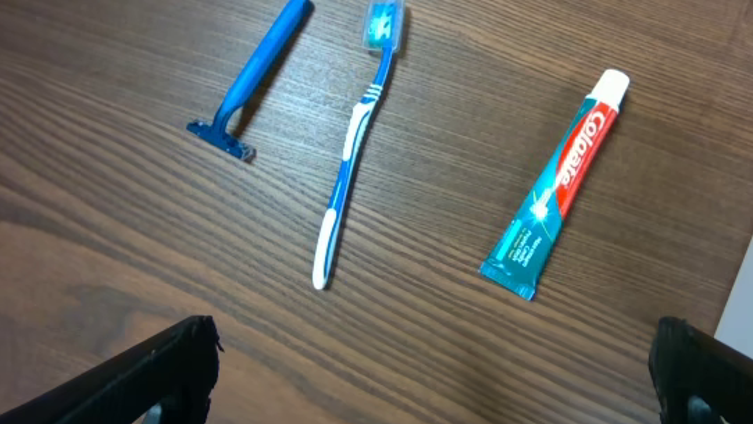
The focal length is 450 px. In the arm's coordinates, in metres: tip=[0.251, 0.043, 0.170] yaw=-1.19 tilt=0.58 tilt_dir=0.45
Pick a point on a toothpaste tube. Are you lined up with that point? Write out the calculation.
Toothpaste tube: at (514, 262)
Spot straight below the gripper: (448, 270)
Offset right in the picture ≈ 0.039 m
Offset up in the picture ≈ 0.007 m
Picture right, in the arm's axes = (cos(yaw), sin(yaw)) = (cos(-1.19), sin(-1.19)) = (0.372, -0.928)
Picture up, in the arm's axes = (-sin(yaw), cos(yaw)) = (0.928, 0.372)
Move = offset right * picture right + offset up * picture up = 0.039 * (0.372, -0.928) + 0.007 * (0.928, 0.372) = (0.021, -0.034) m
New position = tip + move = (0.251, 0.043) + (0.021, -0.034) = (0.272, 0.009) m
Length of the move = sqrt(0.021^2 + (-0.034)^2) = 0.040 m
Lined up (within 0.02 m)? 0.040 >= 0.02, so no
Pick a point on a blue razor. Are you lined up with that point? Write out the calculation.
Blue razor: at (211, 134)
Spot straight below the gripper: (448, 270)
Offset right in the picture ≈ -0.146 m
Offset up in the picture ≈ 0.082 m
Picture right, in the arm's axes = (cos(yaw), sin(yaw)) = (cos(-1.19), sin(-1.19)) = (0.372, -0.928)
Picture up, in the arm's axes = (-sin(yaw), cos(yaw)) = (0.928, 0.372)
Move = offset right * picture right + offset up * picture up = -0.146 * (0.372, -0.928) + 0.082 * (0.928, 0.372) = (0.022, 0.166) m
New position = tip + move = (0.251, 0.043) + (0.022, 0.166) = (0.273, 0.209) m
Length of the move = sqrt(0.022^2 + 0.166^2) = 0.167 m
Lined up (within 0.02 m)? 0.167 >= 0.02, so no
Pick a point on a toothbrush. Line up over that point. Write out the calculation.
Toothbrush: at (382, 32)
Spot straight below the gripper: (448, 270)
Offset right in the picture ≈ -0.041 m
Offset up in the picture ≈ 0.146 m
Picture right, in the arm's axes = (cos(yaw), sin(yaw)) = (cos(-1.19), sin(-1.19)) = (0.372, -0.928)
Picture up, in the arm's axes = (-sin(yaw), cos(yaw)) = (0.928, 0.372)
Move = offset right * picture right + offset up * picture up = -0.041 * (0.372, -0.928) + 0.146 * (0.928, 0.372) = (0.120, 0.092) m
New position = tip + move = (0.251, 0.043) + (0.120, 0.092) = (0.371, 0.135) m
Length of the move = sqrt(0.120^2 + 0.092^2) = 0.151 m
Lined up to begin with (within 0.02 m)? 0.151 >= 0.02, so no
